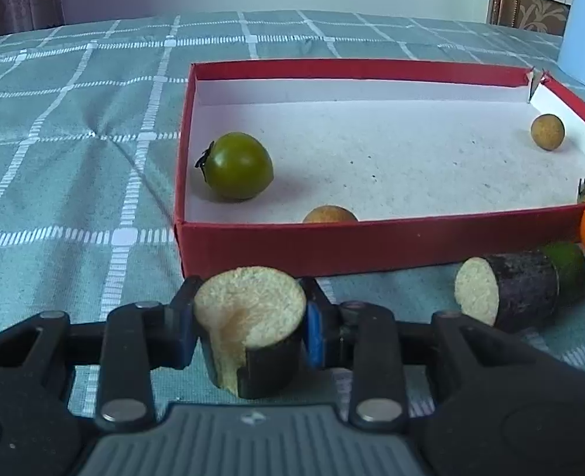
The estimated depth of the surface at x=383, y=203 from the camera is 23.9 centimeters.
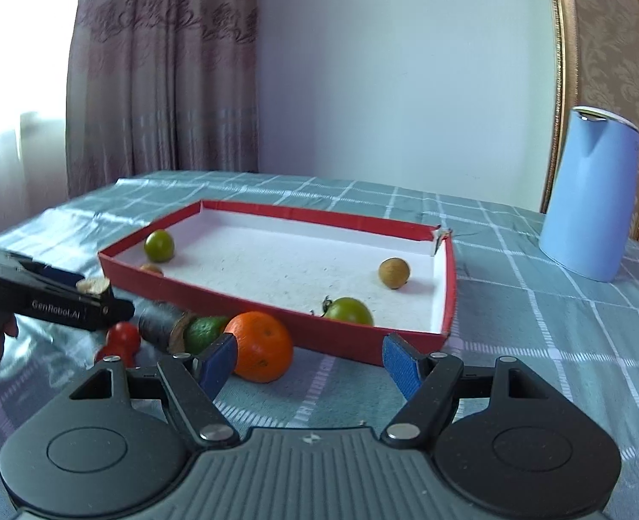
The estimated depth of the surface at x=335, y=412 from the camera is 16.9 centimeters.
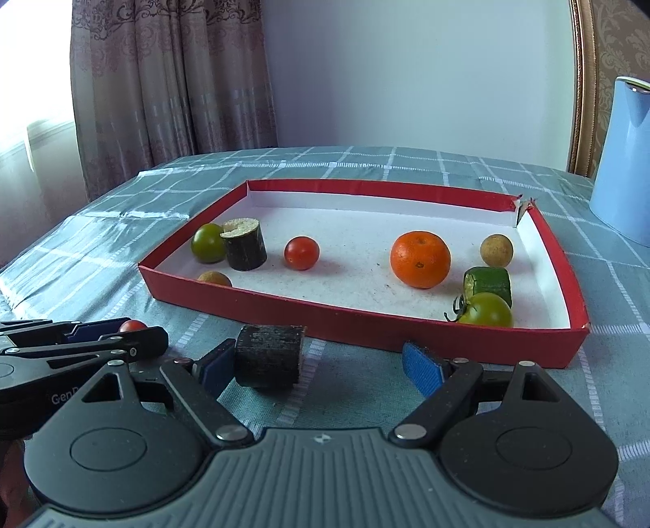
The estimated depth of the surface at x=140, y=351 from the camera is 15.6 centimeters.
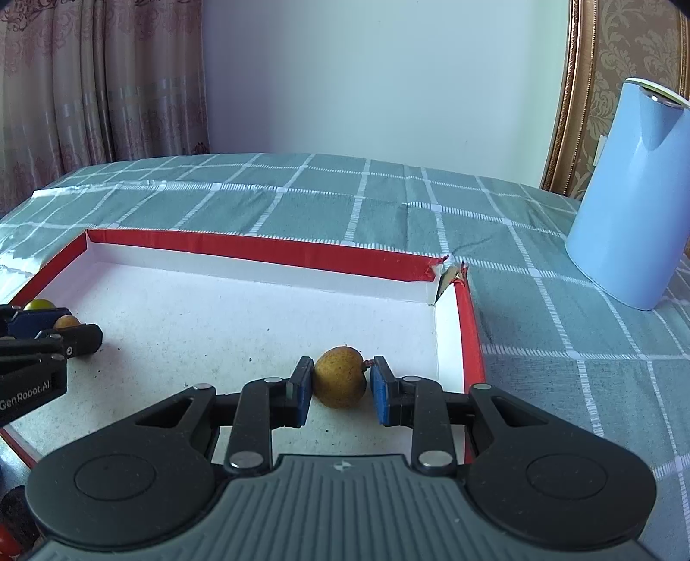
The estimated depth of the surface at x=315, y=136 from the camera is 101.3 centimeters.
